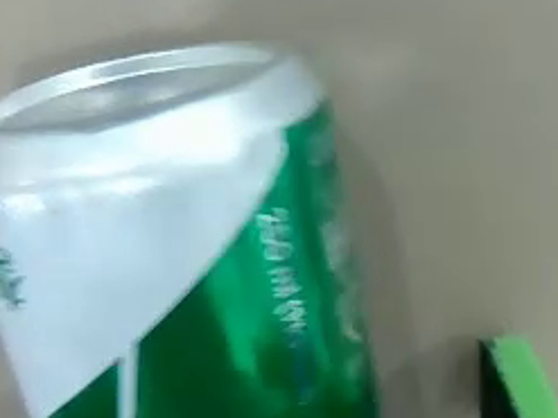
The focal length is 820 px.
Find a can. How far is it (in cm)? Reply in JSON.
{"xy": [154, 204], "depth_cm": 8.3}
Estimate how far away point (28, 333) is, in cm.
8.9
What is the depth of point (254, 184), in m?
0.086
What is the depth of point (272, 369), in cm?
8.8
